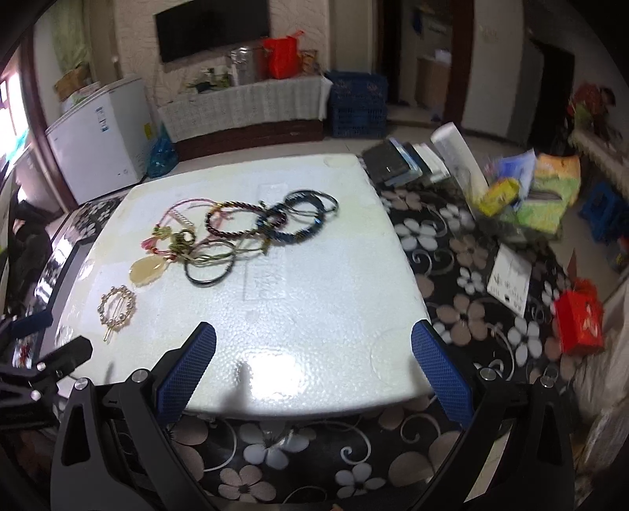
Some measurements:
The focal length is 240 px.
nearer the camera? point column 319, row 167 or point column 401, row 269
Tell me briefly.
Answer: The closer one is point column 401, row 269.
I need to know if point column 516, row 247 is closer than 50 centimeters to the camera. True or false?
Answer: True
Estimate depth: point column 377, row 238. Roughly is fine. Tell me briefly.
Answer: That's 19 centimeters.
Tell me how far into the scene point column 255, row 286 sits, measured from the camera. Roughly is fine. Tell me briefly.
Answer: Point column 255, row 286 sits about 17 centimeters away.
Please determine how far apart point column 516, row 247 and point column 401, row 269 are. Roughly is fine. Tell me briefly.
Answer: Somewhere around 31 centimeters.
